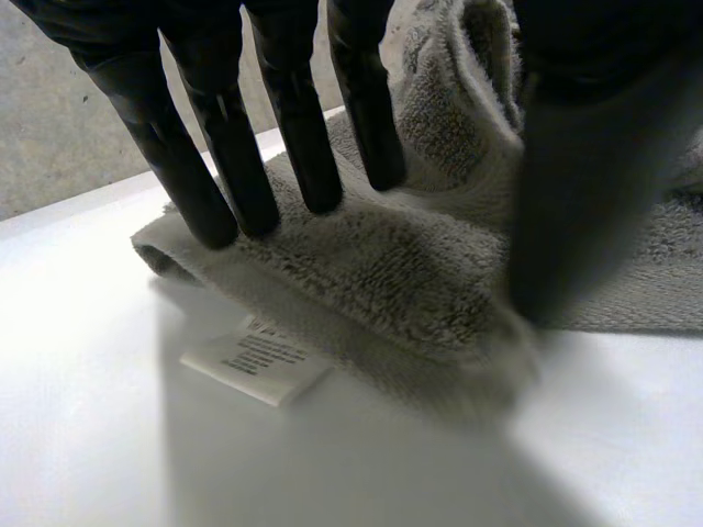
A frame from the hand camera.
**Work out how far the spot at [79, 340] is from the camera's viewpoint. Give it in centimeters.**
Roughly 27.7 cm.

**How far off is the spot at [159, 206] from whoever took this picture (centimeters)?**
It's 43.8 cm away.

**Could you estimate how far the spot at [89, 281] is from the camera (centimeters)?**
Close to 33.8 cm.

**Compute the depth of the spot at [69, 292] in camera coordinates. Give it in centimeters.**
The depth is 32.8 cm.

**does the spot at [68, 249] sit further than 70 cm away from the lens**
Nope

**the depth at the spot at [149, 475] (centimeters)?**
18.9 cm, roughly.

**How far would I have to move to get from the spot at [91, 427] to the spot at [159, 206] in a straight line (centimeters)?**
About 27.1 cm.

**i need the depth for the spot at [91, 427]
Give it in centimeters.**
21.7 cm or so.

